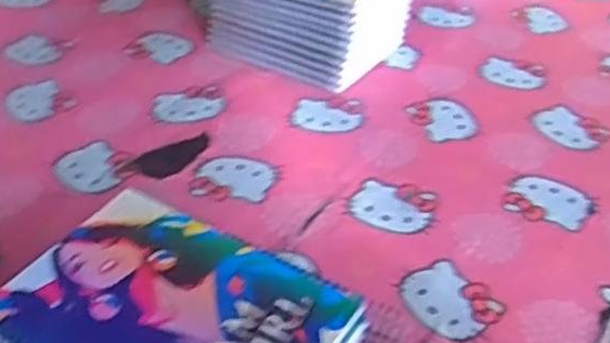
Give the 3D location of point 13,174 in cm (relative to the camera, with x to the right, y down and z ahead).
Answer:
(-29.0, 0.3, 76.1)

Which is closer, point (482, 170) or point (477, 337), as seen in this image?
point (477, 337)

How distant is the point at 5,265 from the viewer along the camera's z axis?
0.661 metres

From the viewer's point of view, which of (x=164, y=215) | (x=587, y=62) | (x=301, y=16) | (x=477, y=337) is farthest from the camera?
(x=587, y=62)

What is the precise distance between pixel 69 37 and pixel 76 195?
0.370 meters

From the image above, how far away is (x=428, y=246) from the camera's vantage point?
0.711 m

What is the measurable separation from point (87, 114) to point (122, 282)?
0.401 m

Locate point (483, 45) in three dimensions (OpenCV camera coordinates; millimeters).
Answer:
(243, -171, 1048)

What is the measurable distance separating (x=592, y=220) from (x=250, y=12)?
0.452 m

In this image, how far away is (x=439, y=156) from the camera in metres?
0.831

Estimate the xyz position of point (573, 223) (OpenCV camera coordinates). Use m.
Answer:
(0.260, 0.050, 0.759)

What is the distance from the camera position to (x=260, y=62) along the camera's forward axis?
0.946 m

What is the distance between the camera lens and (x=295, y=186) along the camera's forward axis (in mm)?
777

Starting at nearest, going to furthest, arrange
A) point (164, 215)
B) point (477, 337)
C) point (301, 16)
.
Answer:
point (164, 215), point (477, 337), point (301, 16)

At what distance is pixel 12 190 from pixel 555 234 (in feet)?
1.714

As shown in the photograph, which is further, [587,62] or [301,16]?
[587,62]

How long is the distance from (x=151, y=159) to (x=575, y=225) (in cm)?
43.2

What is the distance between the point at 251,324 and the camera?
47.6cm

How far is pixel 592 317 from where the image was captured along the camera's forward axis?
654mm

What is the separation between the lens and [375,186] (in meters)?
0.775

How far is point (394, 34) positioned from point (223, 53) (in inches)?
8.81

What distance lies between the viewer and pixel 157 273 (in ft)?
1.656
